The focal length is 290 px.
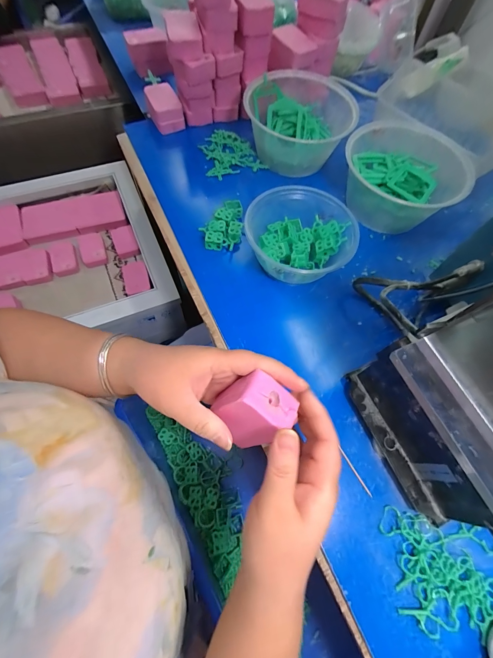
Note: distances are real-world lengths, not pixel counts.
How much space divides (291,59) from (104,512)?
0.631 m

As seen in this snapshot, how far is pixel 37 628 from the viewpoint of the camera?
5.85 inches

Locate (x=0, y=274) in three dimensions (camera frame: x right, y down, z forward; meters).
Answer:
(-0.474, -0.105, 0.565)

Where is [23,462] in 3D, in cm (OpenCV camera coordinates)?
(-14.1, 8.4, 18.4)

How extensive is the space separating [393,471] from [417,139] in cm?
44.4

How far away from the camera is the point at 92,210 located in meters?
0.679

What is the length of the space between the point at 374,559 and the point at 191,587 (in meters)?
0.188

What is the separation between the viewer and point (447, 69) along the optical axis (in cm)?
53.2

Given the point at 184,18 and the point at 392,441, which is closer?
the point at 392,441

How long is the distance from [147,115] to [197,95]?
4.84 inches

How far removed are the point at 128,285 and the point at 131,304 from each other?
7.8cm

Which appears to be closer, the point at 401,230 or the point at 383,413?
the point at 383,413

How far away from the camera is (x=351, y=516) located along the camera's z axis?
28.1 centimetres

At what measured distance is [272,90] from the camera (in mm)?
454

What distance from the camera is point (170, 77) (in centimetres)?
57.9

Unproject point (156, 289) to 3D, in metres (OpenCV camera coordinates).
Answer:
(-0.167, -0.073, 0.545)

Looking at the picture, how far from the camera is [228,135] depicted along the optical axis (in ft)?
1.622

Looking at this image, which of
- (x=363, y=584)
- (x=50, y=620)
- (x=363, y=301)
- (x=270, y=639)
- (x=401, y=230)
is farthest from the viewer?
(x=401, y=230)

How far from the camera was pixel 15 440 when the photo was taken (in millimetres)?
191

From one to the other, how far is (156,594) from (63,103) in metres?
0.923

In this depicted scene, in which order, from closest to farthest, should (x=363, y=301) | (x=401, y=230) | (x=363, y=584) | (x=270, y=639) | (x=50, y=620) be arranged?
(x=50, y=620)
(x=270, y=639)
(x=363, y=584)
(x=363, y=301)
(x=401, y=230)

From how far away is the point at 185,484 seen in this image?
15.86 inches

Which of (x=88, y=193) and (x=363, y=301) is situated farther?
(x=88, y=193)
